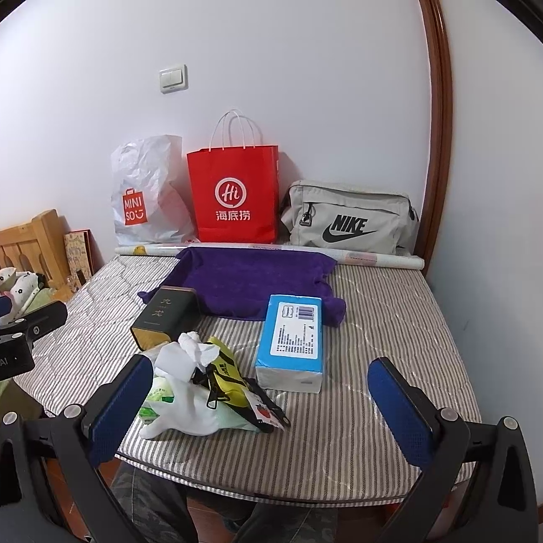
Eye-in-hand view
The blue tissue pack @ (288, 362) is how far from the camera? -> around 324 millimetres
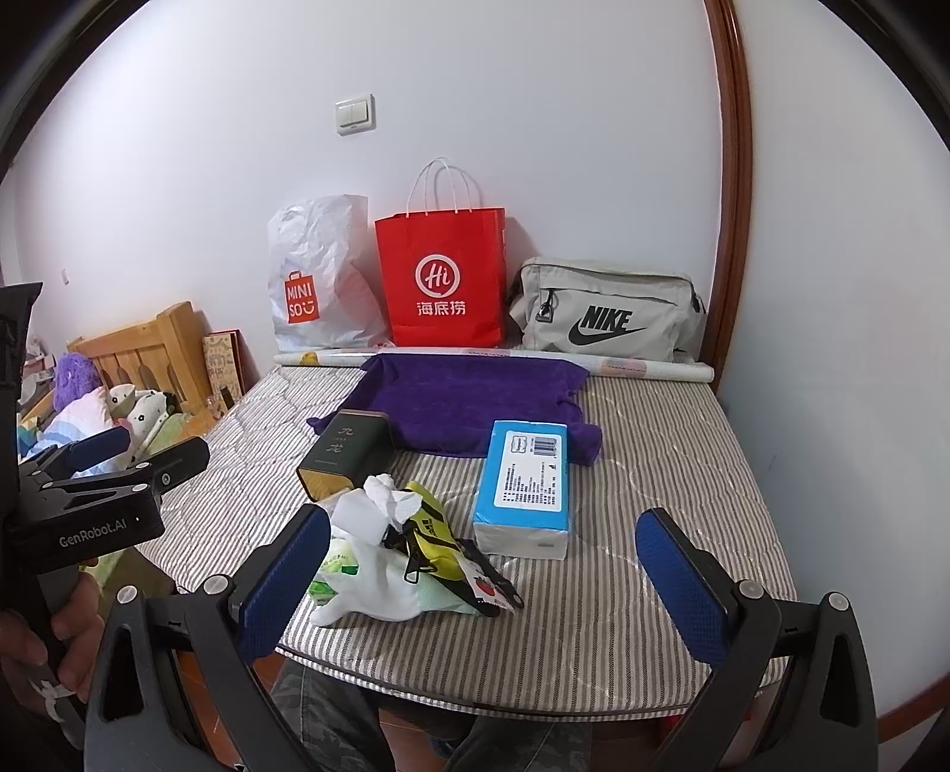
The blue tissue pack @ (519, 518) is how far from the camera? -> around 323 millimetres
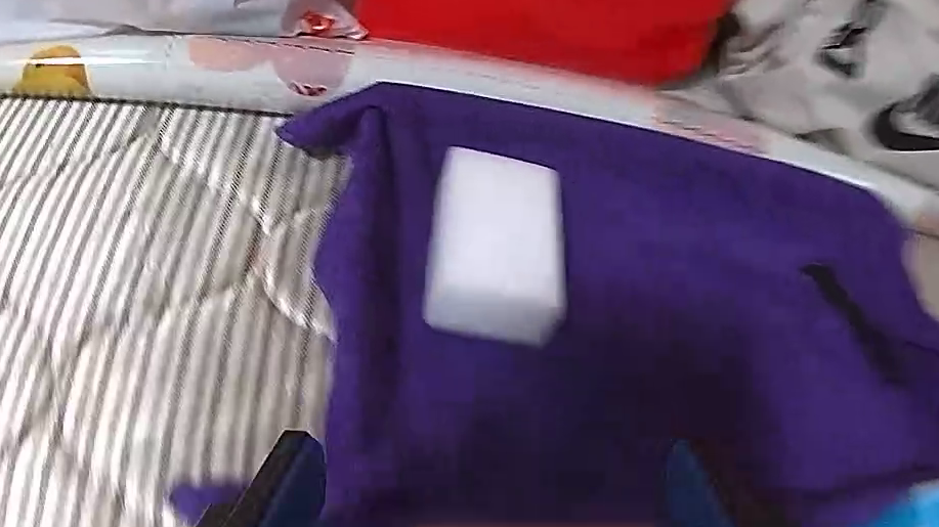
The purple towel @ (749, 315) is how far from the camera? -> around 322 millimetres
